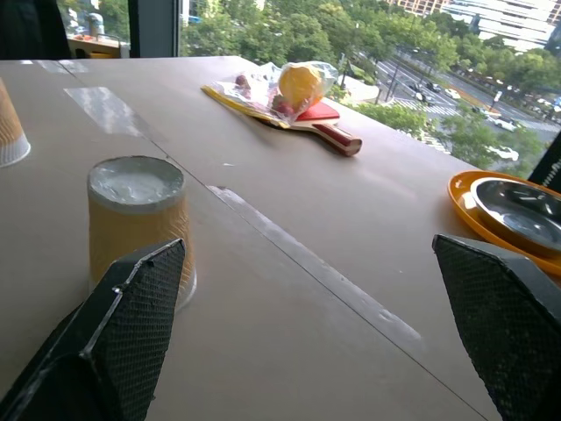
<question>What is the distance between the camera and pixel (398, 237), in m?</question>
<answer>about 0.344 m</answer>
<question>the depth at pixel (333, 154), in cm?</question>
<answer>about 48.7 cm</answer>
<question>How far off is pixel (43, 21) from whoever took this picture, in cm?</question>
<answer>about 89.6 cm</answer>
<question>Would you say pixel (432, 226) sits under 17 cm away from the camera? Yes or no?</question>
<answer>no</answer>
